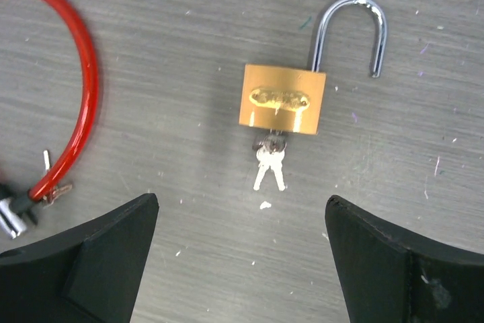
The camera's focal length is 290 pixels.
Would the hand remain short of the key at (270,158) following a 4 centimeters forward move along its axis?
Yes.
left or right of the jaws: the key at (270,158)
Right.
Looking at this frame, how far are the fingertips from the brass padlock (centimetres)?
12.2 centimeters.
